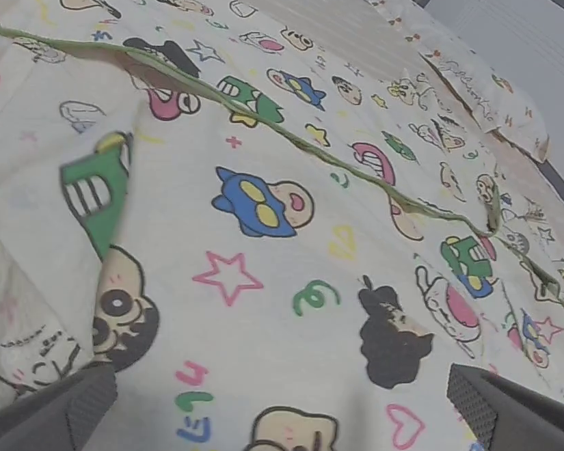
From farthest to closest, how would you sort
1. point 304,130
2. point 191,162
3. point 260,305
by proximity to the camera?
point 304,130 > point 191,162 > point 260,305

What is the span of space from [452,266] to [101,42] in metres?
0.270

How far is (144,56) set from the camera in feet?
0.578

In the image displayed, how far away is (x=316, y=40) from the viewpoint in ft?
1.385

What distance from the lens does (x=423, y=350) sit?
0.169 meters

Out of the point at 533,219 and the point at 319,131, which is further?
the point at 533,219

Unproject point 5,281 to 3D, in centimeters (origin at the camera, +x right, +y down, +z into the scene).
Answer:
(-8.6, 1.9, 9.2)

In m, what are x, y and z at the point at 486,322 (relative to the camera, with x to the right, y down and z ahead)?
(0.134, 0.066, 0.211)

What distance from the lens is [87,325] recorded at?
10.0 cm

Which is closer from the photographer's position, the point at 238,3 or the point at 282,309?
the point at 282,309

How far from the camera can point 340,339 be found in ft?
0.485

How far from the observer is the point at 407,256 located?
210 mm

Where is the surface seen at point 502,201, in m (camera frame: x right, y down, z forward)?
(0.268, -0.026, 0.387)

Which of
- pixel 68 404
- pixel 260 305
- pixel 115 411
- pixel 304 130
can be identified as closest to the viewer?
pixel 68 404

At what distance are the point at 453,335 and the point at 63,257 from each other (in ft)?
0.643

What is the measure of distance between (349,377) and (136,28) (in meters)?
0.235

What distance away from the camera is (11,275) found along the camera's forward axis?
0.310 feet

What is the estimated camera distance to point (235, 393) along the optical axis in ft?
0.370

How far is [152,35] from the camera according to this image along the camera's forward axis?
202mm

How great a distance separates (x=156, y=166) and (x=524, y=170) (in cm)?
80.5

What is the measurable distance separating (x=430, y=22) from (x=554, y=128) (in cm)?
48.1

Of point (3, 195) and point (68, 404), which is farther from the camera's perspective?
point (3, 195)

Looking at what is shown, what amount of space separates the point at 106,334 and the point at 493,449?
4.35 inches
